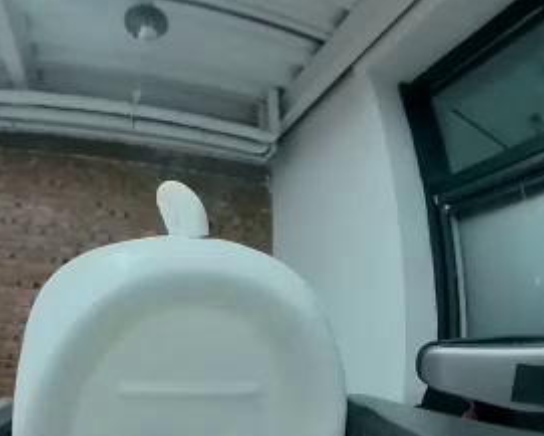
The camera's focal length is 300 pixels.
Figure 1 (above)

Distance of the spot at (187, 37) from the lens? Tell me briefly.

Depth: 1.61 m.

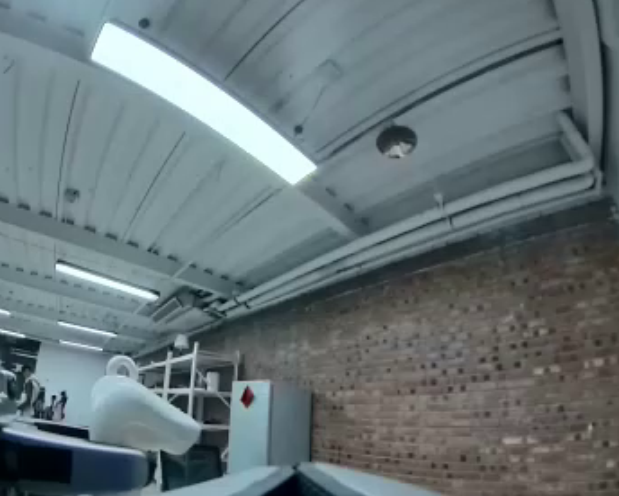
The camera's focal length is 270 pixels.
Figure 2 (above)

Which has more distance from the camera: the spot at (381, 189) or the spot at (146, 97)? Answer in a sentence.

The spot at (381, 189), it's more distant.

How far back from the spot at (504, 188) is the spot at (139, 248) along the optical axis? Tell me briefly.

About 1.15 m.

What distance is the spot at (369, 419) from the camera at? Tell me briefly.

Around 1.72 m.

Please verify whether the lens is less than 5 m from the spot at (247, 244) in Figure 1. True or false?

true

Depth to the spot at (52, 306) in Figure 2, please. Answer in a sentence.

Its depth is about 3.57 m.

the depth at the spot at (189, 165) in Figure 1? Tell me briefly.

Around 2.17 m.

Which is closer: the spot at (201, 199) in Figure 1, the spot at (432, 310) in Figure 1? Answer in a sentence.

The spot at (432, 310) in Figure 1 is closer to the camera.

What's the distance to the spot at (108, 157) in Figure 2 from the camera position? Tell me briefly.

About 1.68 m.

